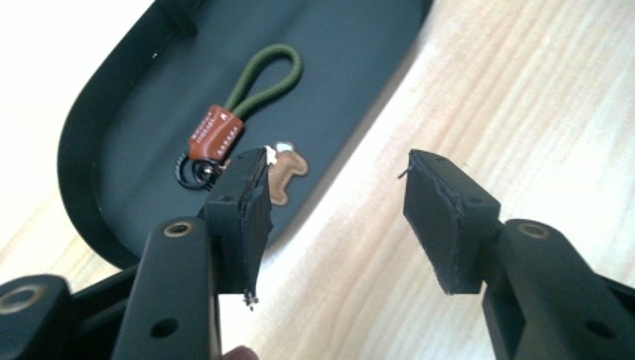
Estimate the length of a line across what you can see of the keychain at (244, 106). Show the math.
True size ≈ 12.2 cm
Endpoints: (180, 184), (292, 49)
Size in pixels = √((292 − 180)² + (184 − 49)²) = 175 px
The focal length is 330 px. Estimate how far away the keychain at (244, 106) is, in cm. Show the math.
Depth = focal length × true size / size in pixels = 330 × 12.2 / 175 = 23.0 cm
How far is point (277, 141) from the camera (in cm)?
22.4
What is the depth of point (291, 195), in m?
0.22
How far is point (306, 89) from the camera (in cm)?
22.9
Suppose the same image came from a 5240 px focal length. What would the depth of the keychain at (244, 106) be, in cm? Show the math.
Depth = focal length × true size / size in pixels = 5240 × 12.2 / 175 = 365.3 cm
